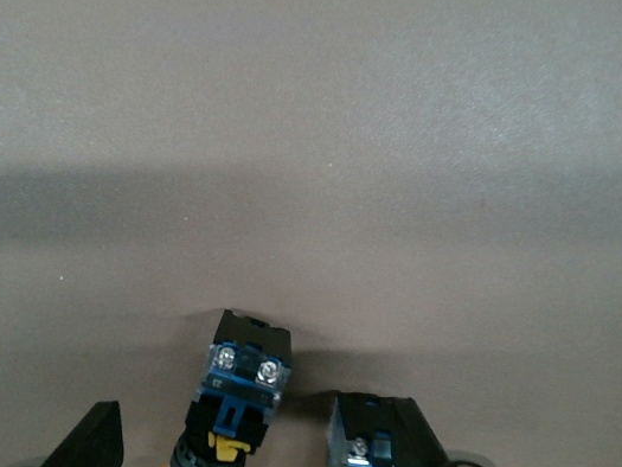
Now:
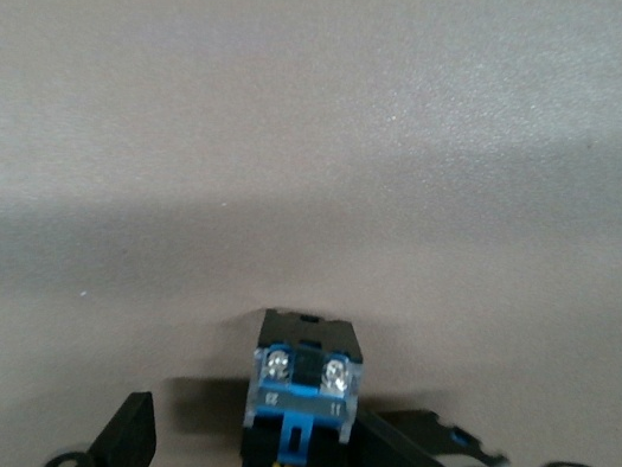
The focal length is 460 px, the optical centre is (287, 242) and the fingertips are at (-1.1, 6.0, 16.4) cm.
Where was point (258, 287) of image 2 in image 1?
[222, 287]
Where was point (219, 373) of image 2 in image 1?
[179, 353]
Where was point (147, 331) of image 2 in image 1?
[121, 313]
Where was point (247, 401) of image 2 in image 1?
[198, 380]
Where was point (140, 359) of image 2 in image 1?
[111, 334]
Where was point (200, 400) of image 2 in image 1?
[159, 372]
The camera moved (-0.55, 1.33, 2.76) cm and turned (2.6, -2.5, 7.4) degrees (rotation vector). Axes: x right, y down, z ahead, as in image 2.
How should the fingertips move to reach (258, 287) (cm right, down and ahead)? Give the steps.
Match in image 1: (222, 287)
Lens distortion: small
Without the rotation = (222, 287) rotated by (-2.6, 2.5, -7.4) degrees = (250, 315)
Shift in y = 315 - 287 = 28 px
Pixels from centre = 315 - 242 = 73 px
Depth = (focal length × move down - pixels from centre × move ahead) / shift = (460 × 1.33 - 73 × 2.76) / 28 = (611.8 - 201.48) / 28 = 410.32 / 28 = 14.7 cm
Right of the camera = (x - centre x) × depth / focal length = (258 - 287) × 14.7 / 460 = -0.9 cm
Down from the camera = (y - centre y) × depth / focal length = (287 - 242) × 14.7 / 460 = 1.4 cm
Offset = (right, down, depth) - fingertips = (-0.9, 1.4, 14.7) - (-1.1, 6.0, 16.4) = (0.2, -4.6, -1.7) cm
Between the fingers? no
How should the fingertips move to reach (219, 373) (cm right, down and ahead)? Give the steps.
Match in image 1: (179, 353)
Lens distortion: small
Without the rotation = (179, 353) rotated by (-2.6, 2.5, -7.4) degrees = (215, 386)
Shift in y = 386 - 373 = 13 px
Pixels from centre = 386 - 242 = 144 px
Depth = (focal length × move down - pixels from centre × move ahead) / shift = (460 × 1.33 - 144 × 2.76) / 13 = (611.8 - 397.44) / 13 = 214.36 / 13 = 16.5 cm
Right of the camera = (x - centre x) × depth / focal length = (219 - 287) × 16.5 / 460 = -2.4 cm
Down from the camera = (y - centre y) × depth / focal length = (373 - 242) × 16.5 / 460 = 4.7 cm
Offset = (right, down, depth) - fingertips = (-2.4, 4.7, 16.5) - (-1.1, 6.0, 16.4) = (-1.3, -1.3, 0.1) cm
Between the fingers? maybe
